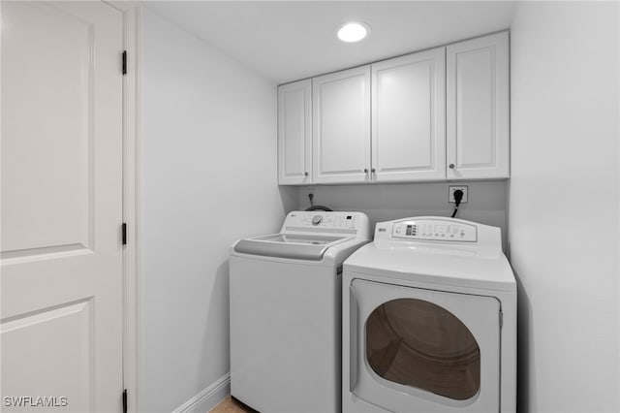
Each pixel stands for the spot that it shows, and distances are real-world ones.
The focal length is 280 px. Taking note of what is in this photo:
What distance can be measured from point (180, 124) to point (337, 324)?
53.5 inches

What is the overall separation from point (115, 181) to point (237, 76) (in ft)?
3.58

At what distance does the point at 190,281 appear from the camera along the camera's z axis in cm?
161

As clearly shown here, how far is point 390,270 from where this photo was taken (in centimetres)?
127

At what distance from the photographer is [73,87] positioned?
117 centimetres

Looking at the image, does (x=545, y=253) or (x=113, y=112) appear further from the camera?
(x=113, y=112)

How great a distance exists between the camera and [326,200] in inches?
97.3

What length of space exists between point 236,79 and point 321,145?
75cm

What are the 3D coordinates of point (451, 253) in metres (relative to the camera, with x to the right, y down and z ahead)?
(0.77, 0.26, 1.53)

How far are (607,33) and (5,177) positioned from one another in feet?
5.52

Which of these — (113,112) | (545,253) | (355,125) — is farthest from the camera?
(355,125)

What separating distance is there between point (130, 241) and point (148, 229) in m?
0.10

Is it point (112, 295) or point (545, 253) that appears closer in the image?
point (545, 253)

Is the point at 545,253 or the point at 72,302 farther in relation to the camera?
the point at 72,302

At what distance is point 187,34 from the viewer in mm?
1604

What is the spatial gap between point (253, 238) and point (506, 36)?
1890 mm

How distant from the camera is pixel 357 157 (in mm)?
2016

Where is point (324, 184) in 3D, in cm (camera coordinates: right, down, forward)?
(12, -18, 234)

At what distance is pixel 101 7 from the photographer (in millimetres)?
1257

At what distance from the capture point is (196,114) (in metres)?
1.63

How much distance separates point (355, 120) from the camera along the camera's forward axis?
2.02 metres

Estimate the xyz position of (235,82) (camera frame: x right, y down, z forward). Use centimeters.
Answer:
(-51, -85, 192)

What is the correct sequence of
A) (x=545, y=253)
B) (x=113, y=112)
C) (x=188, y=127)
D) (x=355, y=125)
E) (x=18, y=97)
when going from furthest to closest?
(x=355, y=125)
(x=188, y=127)
(x=113, y=112)
(x=18, y=97)
(x=545, y=253)
